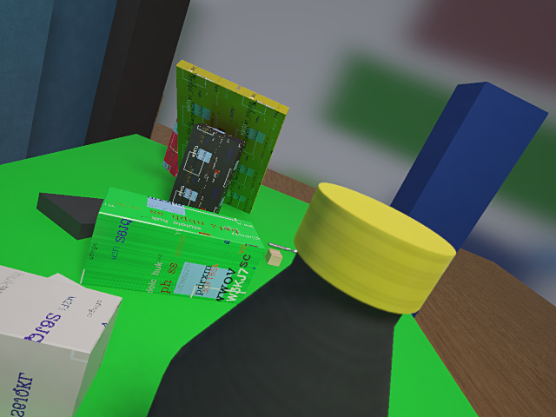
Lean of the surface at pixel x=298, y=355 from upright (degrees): 24 deg
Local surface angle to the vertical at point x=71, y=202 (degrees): 79 deg
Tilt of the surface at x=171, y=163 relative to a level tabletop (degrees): 90 deg
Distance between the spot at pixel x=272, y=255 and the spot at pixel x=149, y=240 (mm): 201 millimeters
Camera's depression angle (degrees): 17 deg
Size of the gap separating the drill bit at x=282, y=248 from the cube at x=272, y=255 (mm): 41 millimeters
